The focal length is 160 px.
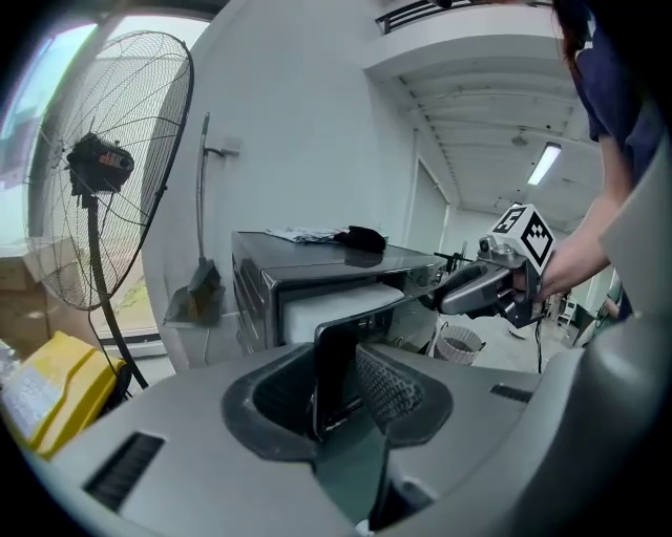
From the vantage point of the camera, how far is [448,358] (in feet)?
3.407

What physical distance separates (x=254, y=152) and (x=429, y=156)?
126.91 inches

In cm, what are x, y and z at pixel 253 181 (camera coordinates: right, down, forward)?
(-40.9, -42.2, 69.8)

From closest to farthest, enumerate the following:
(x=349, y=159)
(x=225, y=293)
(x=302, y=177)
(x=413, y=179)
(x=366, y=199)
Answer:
(x=225, y=293), (x=302, y=177), (x=349, y=159), (x=366, y=199), (x=413, y=179)

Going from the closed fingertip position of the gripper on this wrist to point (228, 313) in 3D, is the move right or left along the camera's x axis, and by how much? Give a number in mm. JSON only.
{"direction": "left", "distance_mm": 463}

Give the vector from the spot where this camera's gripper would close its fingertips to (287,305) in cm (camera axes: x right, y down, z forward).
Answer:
(-5.1, -1.6, 3.0)

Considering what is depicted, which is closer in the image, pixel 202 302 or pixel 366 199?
pixel 202 302

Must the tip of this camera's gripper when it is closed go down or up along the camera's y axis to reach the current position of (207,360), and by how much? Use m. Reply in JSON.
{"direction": "down", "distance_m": 0.352}

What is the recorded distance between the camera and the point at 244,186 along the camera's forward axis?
0.671 m

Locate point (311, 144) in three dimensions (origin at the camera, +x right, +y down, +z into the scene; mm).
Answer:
(-148, -769, 859)

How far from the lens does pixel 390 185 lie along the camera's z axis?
1661 millimetres

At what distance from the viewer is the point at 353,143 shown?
1104 mm

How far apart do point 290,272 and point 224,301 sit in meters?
0.667

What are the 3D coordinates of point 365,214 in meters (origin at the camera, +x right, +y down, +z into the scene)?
(0.293, -0.482, 1.448)

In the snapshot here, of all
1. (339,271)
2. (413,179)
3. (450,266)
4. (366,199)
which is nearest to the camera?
(339,271)

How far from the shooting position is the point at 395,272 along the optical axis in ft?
0.679

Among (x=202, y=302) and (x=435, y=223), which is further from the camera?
(x=435, y=223)

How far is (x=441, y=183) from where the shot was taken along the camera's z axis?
3431mm

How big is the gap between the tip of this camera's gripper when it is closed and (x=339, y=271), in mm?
82

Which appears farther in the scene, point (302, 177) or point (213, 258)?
point (302, 177)

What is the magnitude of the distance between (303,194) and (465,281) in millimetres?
944

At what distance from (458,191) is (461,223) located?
3.812 feet

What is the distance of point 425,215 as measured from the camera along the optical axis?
311.1 centimetres

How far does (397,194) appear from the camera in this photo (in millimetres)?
1853

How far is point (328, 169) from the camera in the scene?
1.008 meters

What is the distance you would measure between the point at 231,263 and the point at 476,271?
2.947 feet

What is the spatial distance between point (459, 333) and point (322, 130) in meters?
2.165
